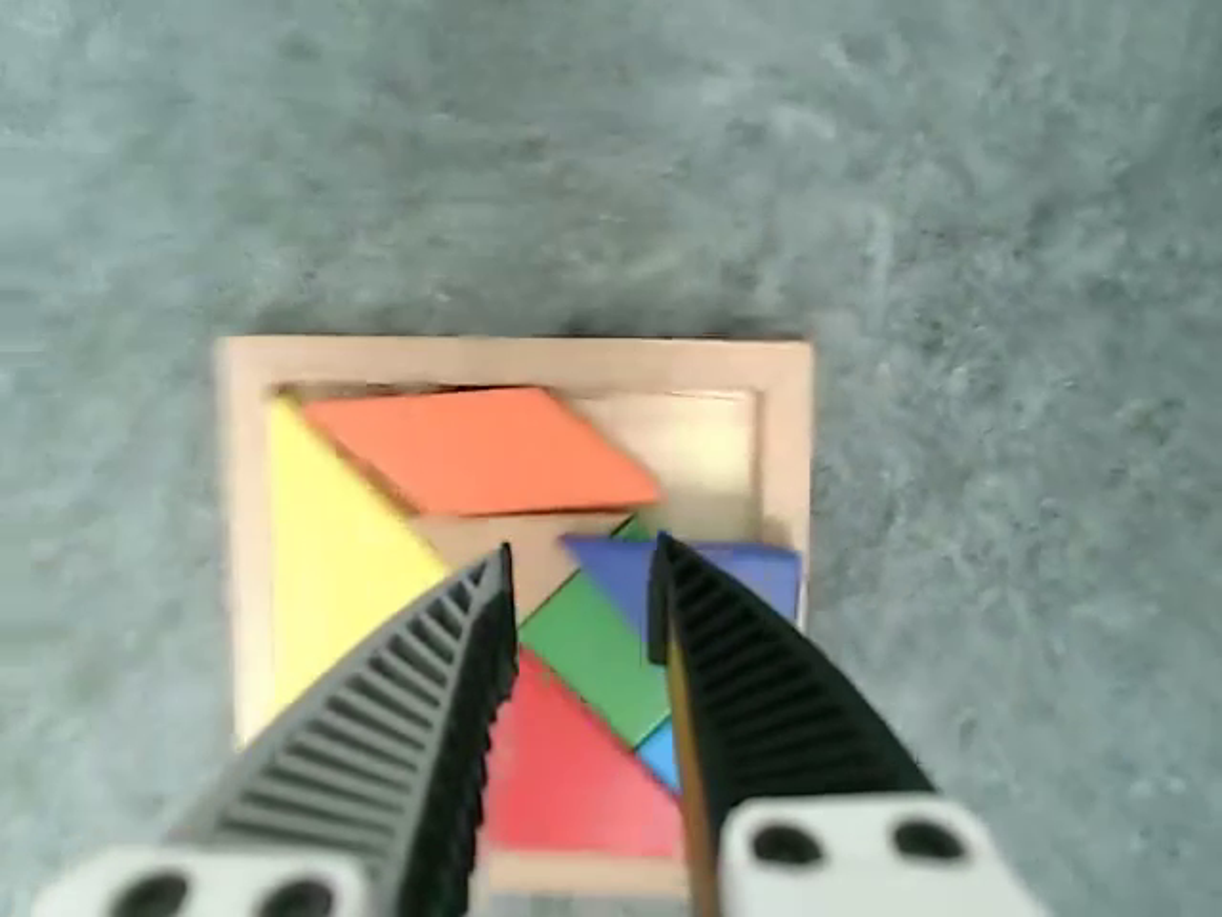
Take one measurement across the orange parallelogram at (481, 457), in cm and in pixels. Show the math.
Actual size ≈ 2.6 cm
Opposite edges: (479, 390), (483, 514)
Size in the image = √((483 − 479)² + (514 − 390)²) = 124 px
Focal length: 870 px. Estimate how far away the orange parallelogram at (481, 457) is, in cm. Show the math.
Depth = focal length × actual size / size in the image = 870 × 2.6 / 124 = 18.2 cm
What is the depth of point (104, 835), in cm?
20.7
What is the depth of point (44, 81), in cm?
18.8
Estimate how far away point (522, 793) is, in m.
0.183
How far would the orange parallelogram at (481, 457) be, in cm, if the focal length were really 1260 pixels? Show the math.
Depth = focal length × actual size / size in the image = 1260 × 2.6 / 124 = 26.4 cm
